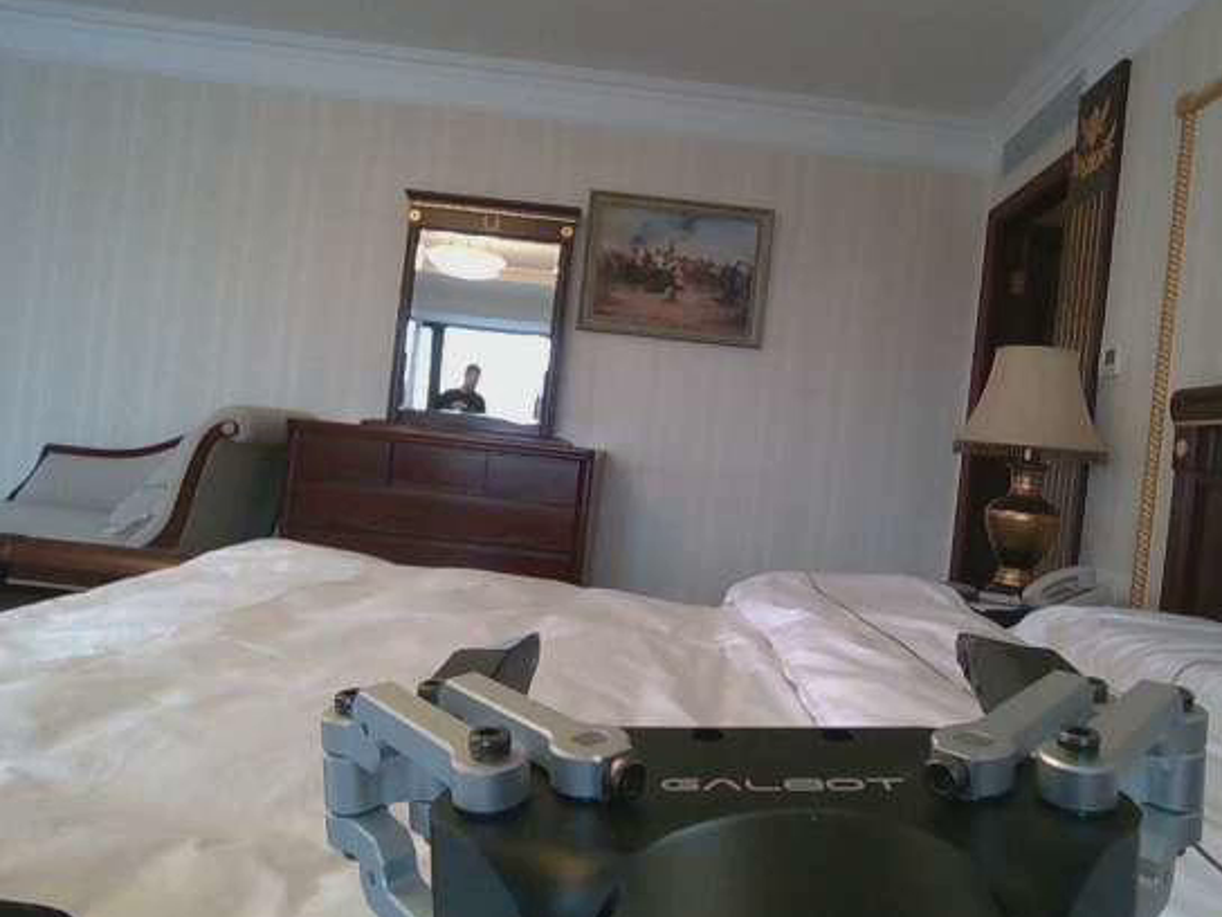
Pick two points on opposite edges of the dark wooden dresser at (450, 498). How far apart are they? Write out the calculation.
True size ≈ 113.3 cm
Edge pixels: (288, 480), (587, 514)
Apparent size = √((587 − 288)² + (514 − 480)²) = 301 px
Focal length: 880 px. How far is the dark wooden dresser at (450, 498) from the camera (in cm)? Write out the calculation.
Depth = focal length × true size / apparent size = 880 × 113.3 / 301 = 331.2 cm
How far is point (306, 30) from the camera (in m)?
3.580
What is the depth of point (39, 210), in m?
3.723
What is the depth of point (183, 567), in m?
1.560
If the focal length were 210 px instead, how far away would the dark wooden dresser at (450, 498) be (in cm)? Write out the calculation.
Depth = focal length × true size / apparent size = 210 × 113.3 / 301 = 79.0 cm
